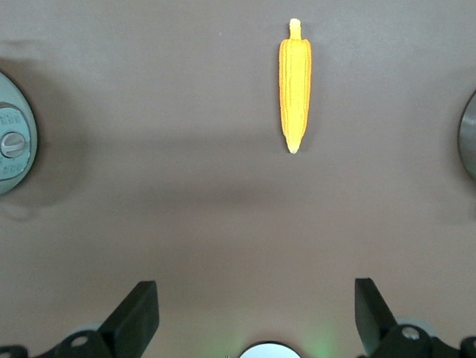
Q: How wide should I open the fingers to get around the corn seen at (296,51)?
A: 0.046m
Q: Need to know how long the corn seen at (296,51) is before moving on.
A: 0.203m
